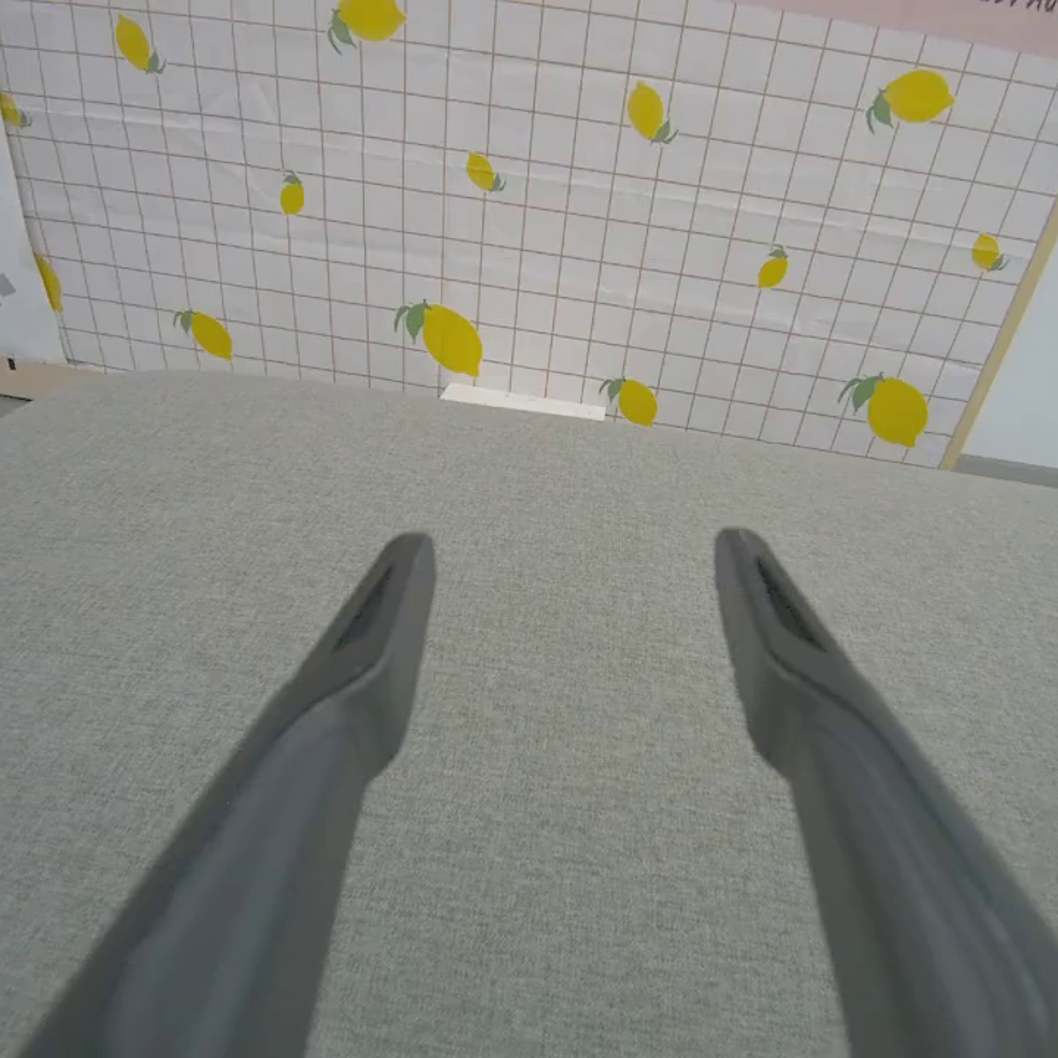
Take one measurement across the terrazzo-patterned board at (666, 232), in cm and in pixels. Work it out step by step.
True size ≈ 127.9 cm
Endpoints: (31, 232), (1044, 232)
Apparent size = 1044 - 31 = 1013 px
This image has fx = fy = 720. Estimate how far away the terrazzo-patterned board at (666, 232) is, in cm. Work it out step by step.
Distance from the camera = focal length * true size / apparent size = 720 * 127.9 / 1013 = 90.9 cm
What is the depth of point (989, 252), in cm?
82.2
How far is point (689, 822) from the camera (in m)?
0.213
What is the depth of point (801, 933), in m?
0.189
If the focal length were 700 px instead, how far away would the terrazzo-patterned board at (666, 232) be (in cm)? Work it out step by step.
Distance from the camera = focal length * true size / apparent size = 700 * 127.9 / 1013 = 88.4 cm
